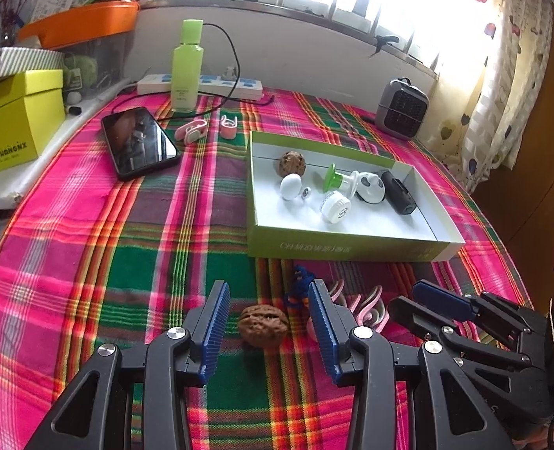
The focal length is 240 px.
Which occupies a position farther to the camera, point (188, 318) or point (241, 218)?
point (241, 218)

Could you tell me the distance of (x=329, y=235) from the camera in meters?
0.17

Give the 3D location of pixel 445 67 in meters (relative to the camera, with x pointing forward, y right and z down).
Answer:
(0.534, 0.580, -0.534)

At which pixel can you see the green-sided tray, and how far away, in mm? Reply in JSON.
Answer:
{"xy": [347, 247], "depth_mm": 184}

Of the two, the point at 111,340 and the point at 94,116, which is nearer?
the point at 111,340

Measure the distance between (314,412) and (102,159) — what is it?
31.5cm

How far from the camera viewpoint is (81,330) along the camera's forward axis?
0.11 metres

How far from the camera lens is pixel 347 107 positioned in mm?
556

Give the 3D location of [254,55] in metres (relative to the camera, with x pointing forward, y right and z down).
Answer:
(0.511, -0.054, -0.442)

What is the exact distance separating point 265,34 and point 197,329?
0.66 metres

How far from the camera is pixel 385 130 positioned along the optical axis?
0.48m

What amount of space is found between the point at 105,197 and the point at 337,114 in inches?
18.78

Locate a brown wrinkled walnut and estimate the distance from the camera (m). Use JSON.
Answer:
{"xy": [263, 325], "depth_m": 0.128}

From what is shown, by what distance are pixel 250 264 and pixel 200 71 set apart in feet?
1.02

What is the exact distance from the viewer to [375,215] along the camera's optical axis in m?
0.26

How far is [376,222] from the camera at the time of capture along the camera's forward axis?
0.818 ft

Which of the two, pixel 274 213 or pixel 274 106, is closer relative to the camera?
pixel 274 213

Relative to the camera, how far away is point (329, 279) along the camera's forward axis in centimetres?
18.7

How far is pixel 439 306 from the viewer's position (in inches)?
5.79
